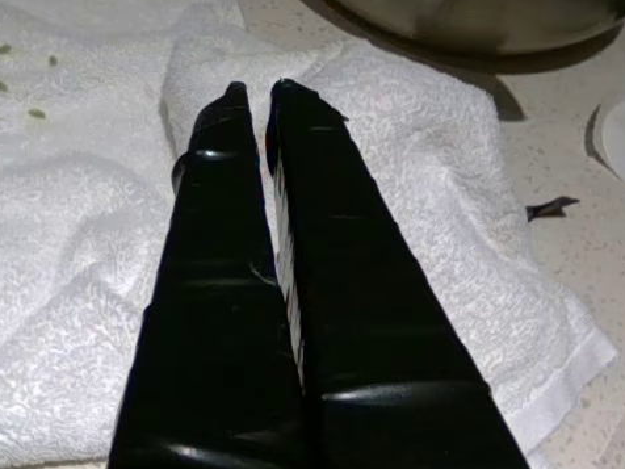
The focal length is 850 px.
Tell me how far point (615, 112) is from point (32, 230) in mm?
319

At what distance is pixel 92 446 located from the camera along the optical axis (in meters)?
0.305

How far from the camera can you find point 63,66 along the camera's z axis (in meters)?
0.408

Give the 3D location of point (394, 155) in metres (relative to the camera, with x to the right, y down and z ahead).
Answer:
(0.030, -0.030, 0.327)

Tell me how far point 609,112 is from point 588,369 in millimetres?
183

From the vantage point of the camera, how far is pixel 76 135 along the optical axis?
38.8 cm

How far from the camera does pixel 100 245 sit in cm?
35.1

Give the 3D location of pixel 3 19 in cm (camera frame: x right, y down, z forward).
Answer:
(-16.0, -11.1, 41.7)

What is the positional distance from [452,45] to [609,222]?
0.409 feet

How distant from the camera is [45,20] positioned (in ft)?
1.400

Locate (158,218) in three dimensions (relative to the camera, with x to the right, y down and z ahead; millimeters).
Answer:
(-66, -7, 359)

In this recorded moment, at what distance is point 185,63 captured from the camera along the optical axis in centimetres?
39.5

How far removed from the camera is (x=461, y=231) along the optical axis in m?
0.329

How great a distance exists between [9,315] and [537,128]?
291mm

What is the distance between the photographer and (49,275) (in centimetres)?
34.0

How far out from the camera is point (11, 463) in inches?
11.67

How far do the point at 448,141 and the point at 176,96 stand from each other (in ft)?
0.421
